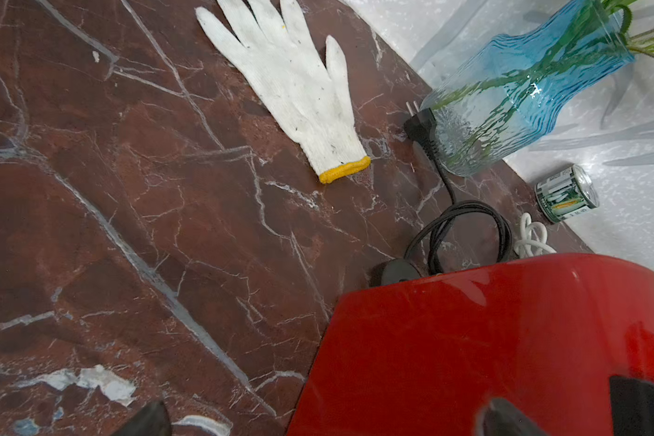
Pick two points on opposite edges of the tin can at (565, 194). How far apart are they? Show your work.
Physical size ≈ 7.1 cm
Edges: (556, 174), (575, 215)
Apparent size = √((575 − 556)² + (215 − 174)²) = 45 px
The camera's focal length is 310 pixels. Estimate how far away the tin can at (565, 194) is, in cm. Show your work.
Distance from the camera = focal length × physical size / apparent size = 310 × 7.1 / 45 = 48.9 cm
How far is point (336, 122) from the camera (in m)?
0.33
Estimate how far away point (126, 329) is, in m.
0.20
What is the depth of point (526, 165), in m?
0.55
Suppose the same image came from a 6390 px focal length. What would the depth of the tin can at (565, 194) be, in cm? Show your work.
Distance from the camera = focal length × physical size / apparent size = 6390 × 7.1 / 45 = 1008.2 cm
